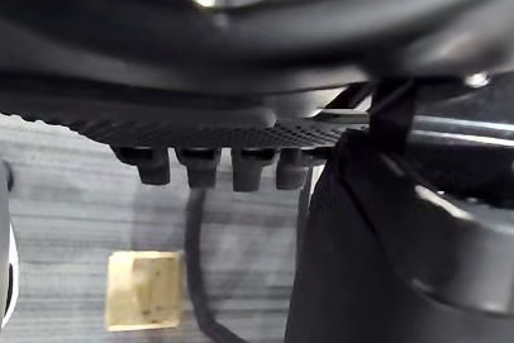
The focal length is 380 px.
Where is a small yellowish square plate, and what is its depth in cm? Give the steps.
Pixel: (144, 280)
Opposite edges: (143, 252), (143, 328)
Size in the image = 328 - 252 = 76 px
Actual size ~ 12.3 cm
Depth = focal length * actual size / size in the image = 380 * 12.3 / 76 = 61.5 cm
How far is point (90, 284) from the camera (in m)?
0.583
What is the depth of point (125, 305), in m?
0.601
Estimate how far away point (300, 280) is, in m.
0.067
